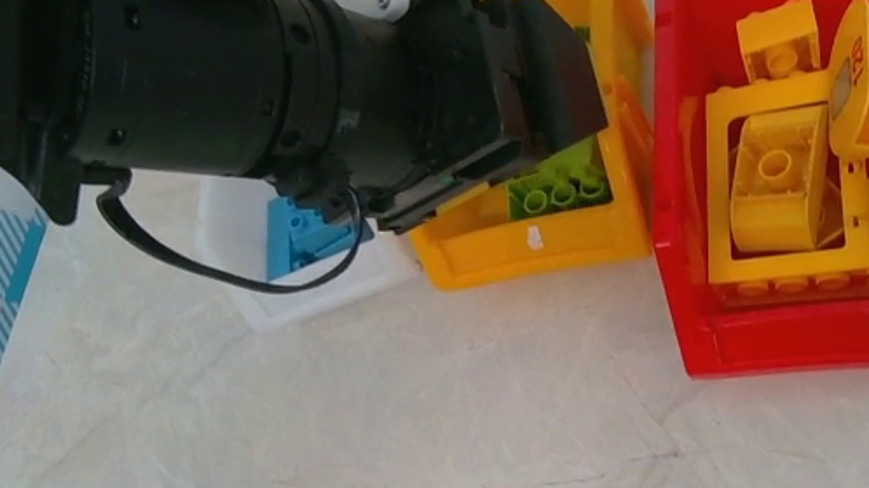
If this picture were rotated 180 degrees, would the yellow bricks end up to the left or right of the blue brick at x=306, y=232?
A. left B. right
A
If the robot grabbed the blue brick at x=306, y=232 when it meant to grab the yellow bricks, did it err to the left or right?
A. left B. right
A
